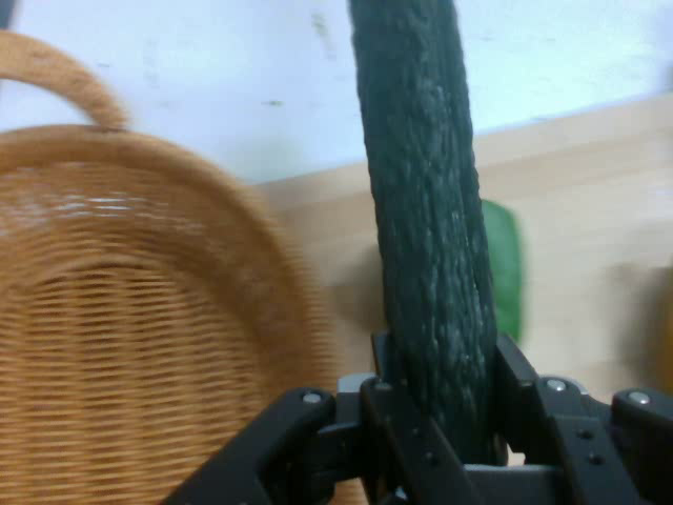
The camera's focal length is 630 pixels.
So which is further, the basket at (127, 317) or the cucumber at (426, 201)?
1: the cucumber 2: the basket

2

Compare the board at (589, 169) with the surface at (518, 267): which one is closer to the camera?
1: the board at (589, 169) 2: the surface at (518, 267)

2

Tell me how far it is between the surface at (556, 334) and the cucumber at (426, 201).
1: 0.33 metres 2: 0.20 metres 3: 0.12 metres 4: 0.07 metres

2

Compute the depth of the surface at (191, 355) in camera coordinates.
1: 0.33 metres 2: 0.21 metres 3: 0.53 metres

1

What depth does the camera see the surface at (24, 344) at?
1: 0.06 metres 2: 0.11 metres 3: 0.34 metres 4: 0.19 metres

3

